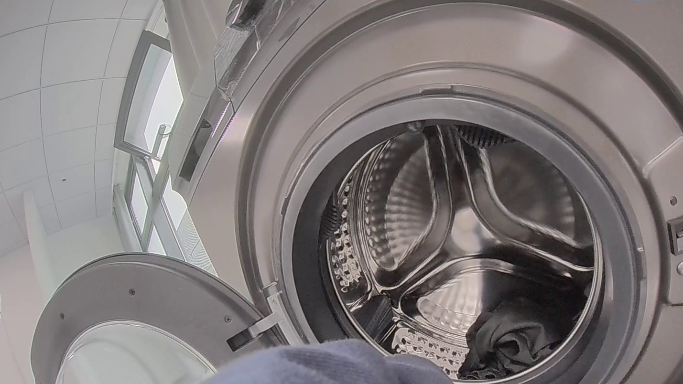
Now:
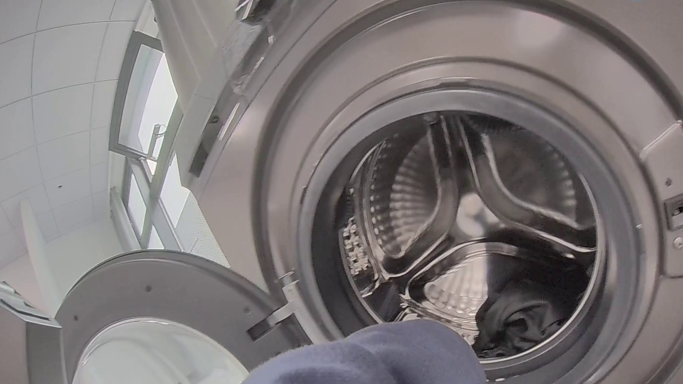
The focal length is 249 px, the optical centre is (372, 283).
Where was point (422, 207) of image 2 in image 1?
[418, 219]
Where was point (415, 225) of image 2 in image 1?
[410, 237]
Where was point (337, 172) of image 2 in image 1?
[321, 181]
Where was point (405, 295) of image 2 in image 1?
[397, 309]
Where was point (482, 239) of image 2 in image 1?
[477, 255]
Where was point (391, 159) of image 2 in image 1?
[388, 170]
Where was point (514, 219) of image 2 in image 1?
[510, 235]
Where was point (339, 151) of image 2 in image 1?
[322, 159]
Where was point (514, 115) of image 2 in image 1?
[502, 125]
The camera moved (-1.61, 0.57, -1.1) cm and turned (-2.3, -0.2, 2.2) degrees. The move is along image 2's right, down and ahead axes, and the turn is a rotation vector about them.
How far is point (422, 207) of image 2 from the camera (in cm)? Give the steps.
In image 1: (418, 219)
Lens distortion: small
With the camera's turn undone = (418, 219) rotated by (2.3, 0.2, -2.2) degrees = (417, 206)
Disparity in x = 417 - 422 = -5 px, too small to triangulate
Depth by eye ≈ 47.1 cm
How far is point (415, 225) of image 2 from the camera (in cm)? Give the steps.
In image 1: (410, 237)
Lens distortion: small
With the camera's turn undone = (410, 237) rotated by (2.3, 0.2, -2.2) degrees = (409, 225)
Disparity in x = 409 - 415 = -6 px, too small to triangulate
Depth by eye ≈ 49.8 cm
